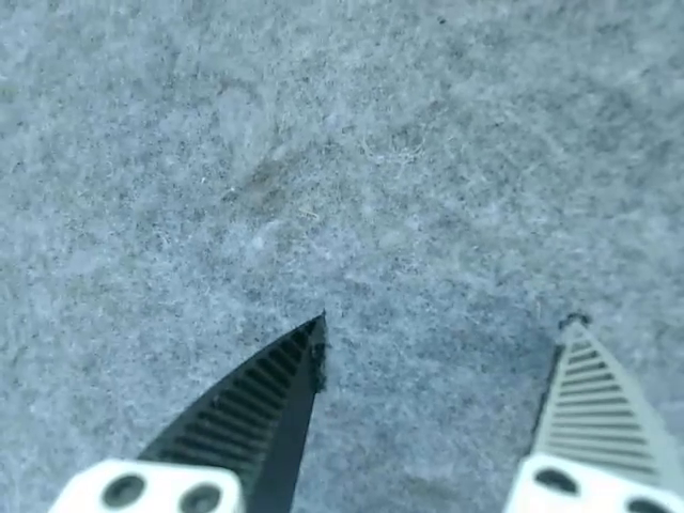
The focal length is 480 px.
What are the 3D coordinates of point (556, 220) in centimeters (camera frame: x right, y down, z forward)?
(5.3, -0.9, 12.0)

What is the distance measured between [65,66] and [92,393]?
114 millimetres

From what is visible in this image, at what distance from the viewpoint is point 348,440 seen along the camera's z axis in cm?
13.4

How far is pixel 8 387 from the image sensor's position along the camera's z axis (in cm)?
17.3

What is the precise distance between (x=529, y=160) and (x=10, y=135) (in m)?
0.180

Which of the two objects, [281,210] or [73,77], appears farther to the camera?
[73,77]

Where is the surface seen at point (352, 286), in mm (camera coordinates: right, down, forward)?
(3, 9, 135)

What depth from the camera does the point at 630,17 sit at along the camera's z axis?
117 mm

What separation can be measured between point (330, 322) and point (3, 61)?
6.32 inches

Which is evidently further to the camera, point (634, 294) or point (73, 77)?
point (73, 77)

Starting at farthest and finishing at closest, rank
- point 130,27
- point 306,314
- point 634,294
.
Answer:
point 130,27
point 306,314
point 634,294

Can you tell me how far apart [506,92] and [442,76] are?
17 mm

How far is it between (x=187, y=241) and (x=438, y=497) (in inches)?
4.07

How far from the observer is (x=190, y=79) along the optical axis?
0.155 m

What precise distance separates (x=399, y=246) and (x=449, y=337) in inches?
1.08

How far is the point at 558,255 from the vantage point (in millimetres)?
120

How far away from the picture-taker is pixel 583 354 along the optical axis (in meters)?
0.093

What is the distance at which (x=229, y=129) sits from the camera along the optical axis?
14.9 centimetres

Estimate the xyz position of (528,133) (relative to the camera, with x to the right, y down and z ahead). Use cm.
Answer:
(4.7, -3.1, 12.3)

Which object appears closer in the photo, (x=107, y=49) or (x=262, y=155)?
(x=262, y=155)

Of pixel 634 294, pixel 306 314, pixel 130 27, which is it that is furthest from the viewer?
pixel 130 27

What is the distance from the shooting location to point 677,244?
112 mm

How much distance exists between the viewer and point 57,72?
0.565 feet
